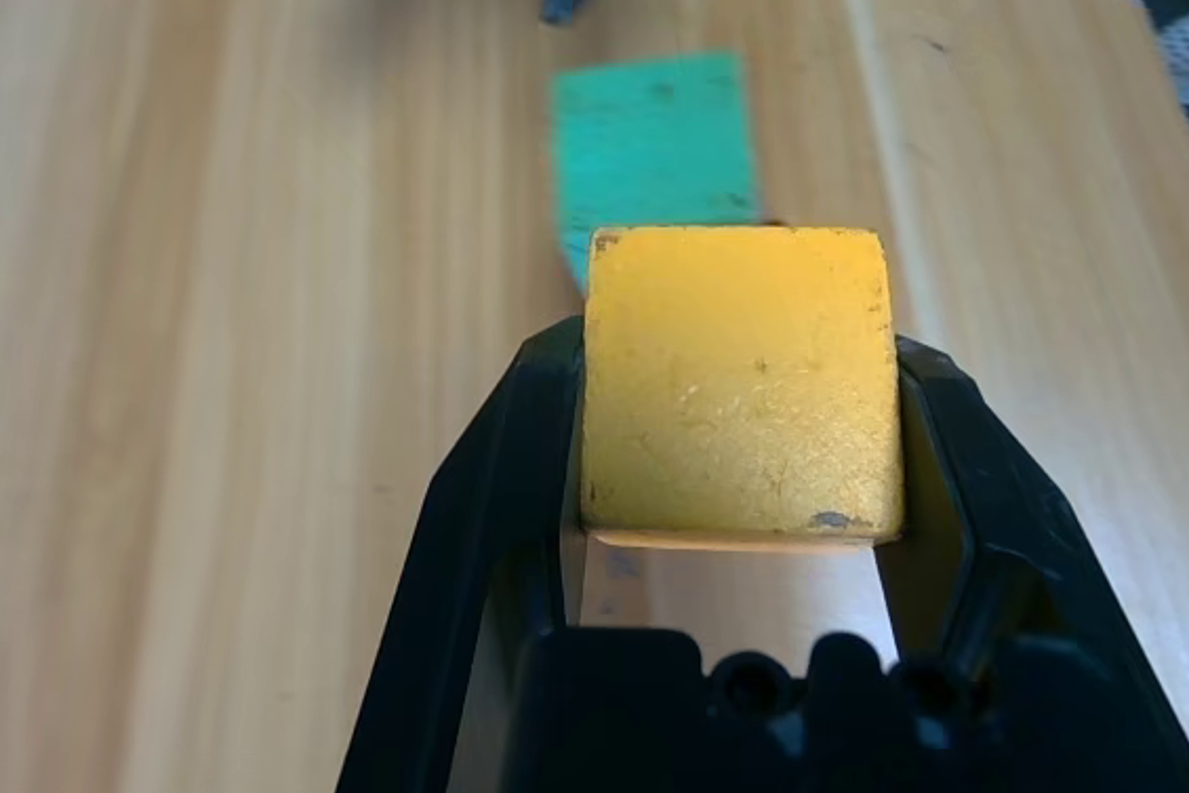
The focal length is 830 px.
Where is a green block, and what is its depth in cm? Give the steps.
Pixel: (653, 141)
Edge pixels: (558, 182), (752, 156)
Size in the image = √((752 - 558)² + (182 - 156)²) = 196 px
True size ≈ 3.9 cm
Distance from the camera = focal length × true size / size in the image = 830 × 3.9 / 196 = 16.5 cm
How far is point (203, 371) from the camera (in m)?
0.246
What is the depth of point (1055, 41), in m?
0.258
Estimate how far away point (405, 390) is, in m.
0.237
